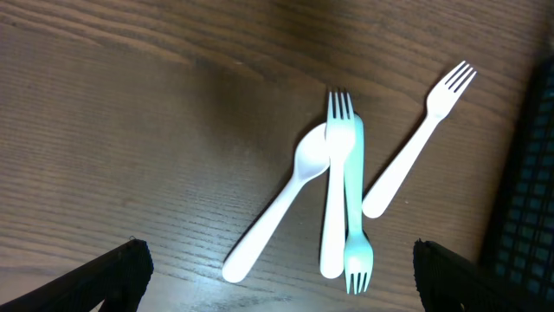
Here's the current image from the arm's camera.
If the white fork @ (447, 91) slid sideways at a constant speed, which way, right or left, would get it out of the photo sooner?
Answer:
right
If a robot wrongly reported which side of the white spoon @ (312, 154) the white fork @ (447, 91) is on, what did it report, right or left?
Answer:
left
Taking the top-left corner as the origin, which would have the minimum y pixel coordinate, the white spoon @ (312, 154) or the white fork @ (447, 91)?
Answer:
the white fork
